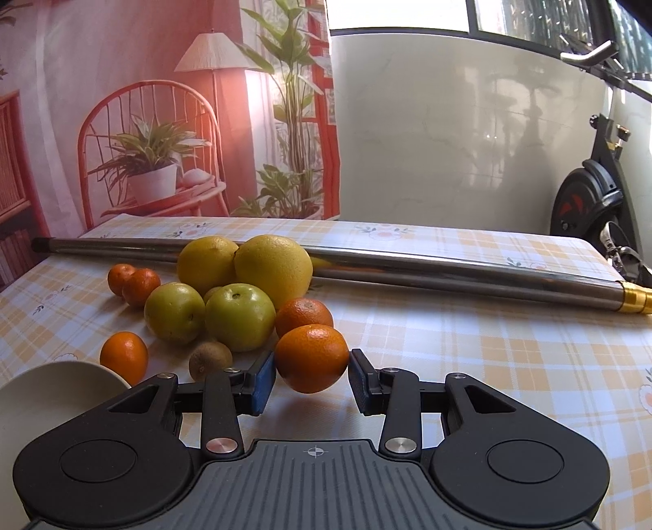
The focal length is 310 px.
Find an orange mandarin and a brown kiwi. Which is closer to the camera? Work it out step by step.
Orange mandarin: pixel (312, 357), depth ≈ 12.7 cm
Brown kiwi: pixel (210, 359), depth ≈ 17.2 cm
Compare the depths: 12.7 < 17.2
Answer: orange mandarin
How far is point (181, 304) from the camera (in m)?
0.20
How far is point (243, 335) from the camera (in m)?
0.19
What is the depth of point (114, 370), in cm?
16.3
